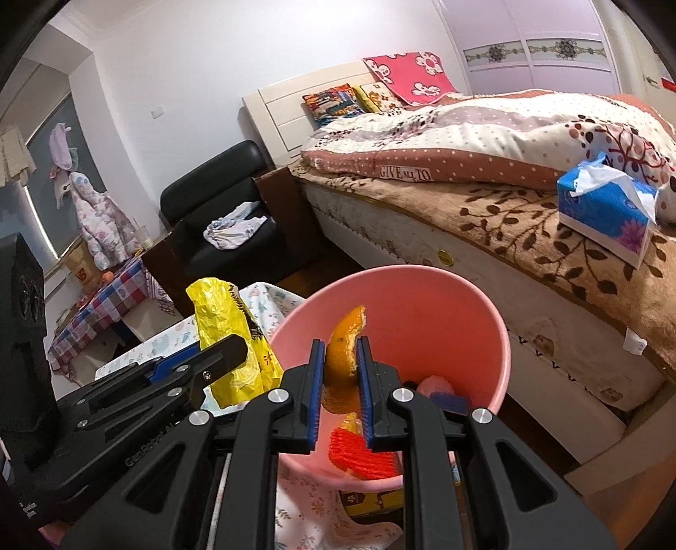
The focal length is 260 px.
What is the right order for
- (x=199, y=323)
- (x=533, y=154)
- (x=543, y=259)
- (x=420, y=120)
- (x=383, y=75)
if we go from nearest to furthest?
(x=199, y=323)
(x=543, y=259)
(x=533, y=154)
(x=420, y=120)
(x=383, y=75)

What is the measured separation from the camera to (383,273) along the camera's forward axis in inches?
11.09

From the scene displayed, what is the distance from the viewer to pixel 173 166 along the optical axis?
1486 millimetres

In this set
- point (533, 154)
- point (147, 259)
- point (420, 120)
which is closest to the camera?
point (533, 154)

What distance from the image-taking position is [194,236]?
1471 millimetres

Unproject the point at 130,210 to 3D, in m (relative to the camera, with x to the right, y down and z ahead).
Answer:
(-1.498, -0.493, 1.371)

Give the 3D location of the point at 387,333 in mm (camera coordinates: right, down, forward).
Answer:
(61, 69, 320)

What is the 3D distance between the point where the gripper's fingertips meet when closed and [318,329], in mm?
165

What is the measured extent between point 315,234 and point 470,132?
104.5 centimetres

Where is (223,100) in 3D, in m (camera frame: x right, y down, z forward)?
(-0.840, -1.288, 1.423)

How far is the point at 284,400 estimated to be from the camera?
2.80 inches

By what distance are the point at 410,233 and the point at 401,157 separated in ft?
0.571

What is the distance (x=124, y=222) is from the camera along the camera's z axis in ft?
4.336

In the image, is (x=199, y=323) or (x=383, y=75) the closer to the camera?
(x=199, y=323)

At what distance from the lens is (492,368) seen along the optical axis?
177mm

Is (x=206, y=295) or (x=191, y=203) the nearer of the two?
(x=206, y=295)

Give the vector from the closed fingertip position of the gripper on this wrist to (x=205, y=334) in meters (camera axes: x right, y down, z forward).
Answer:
(-0.088, 0.000, 0.021)

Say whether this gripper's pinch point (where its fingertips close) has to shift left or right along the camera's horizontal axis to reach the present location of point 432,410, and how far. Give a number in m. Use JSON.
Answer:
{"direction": "right", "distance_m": 0.026}

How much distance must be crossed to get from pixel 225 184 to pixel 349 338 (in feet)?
5.672

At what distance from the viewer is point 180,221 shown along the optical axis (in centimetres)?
138.7

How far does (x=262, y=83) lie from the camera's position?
1.456 metres

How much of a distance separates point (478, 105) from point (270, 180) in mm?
981

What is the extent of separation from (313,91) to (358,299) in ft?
6.034

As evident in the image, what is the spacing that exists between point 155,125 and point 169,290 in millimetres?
1270

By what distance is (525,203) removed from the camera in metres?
0.307

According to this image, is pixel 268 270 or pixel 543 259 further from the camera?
pixel 268 270

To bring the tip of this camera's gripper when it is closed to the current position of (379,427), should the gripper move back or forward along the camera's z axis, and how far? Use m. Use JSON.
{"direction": "back", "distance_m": 0.066}
